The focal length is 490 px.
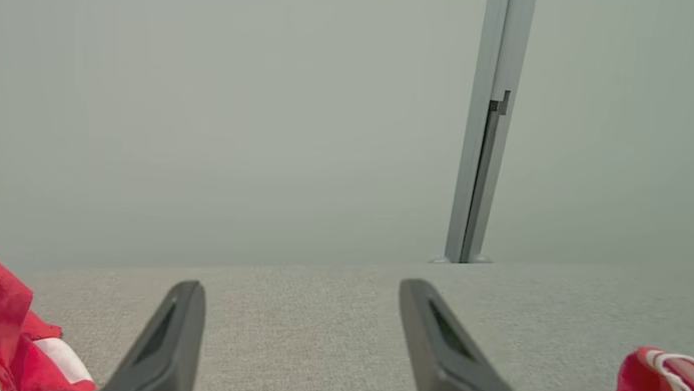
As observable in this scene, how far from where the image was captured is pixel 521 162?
0.784m

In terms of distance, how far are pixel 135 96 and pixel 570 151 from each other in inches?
25.10

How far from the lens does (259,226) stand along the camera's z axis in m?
0.725

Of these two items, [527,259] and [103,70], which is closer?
[103,70]

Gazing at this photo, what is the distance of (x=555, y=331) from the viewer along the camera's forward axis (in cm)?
37.2

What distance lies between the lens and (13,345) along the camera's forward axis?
0.242 meters

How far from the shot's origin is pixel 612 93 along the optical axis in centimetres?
76.6

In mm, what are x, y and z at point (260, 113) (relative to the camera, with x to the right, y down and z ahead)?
(-117, -108, 673)

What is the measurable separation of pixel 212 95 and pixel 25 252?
1.140 ft

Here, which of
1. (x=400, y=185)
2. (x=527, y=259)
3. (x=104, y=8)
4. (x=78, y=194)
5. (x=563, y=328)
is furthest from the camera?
(x=527, y=259)

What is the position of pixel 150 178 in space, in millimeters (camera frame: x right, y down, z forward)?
(-271, -21, 669)

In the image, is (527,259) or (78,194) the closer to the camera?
(78,194)

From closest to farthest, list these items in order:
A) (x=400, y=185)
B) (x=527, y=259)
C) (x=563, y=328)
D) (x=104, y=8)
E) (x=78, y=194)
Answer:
(x=563, y=328)
(x=104, y=8)
(x=78, y=194)
(x=400, y=185)
(x=527, y=259)

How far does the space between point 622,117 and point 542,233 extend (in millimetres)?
210

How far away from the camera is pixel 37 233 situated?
2.155 ft

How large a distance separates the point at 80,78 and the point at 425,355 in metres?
0.652

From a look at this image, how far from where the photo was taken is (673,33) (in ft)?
2.453

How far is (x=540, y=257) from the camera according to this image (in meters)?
0.845

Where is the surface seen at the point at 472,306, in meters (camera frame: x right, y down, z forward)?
(0.102, 0.092, 0.406)

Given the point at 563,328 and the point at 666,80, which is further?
the point at 666,80

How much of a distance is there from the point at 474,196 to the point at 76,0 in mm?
610

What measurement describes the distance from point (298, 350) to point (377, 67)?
1.495ft

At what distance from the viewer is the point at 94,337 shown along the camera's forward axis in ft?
1.105
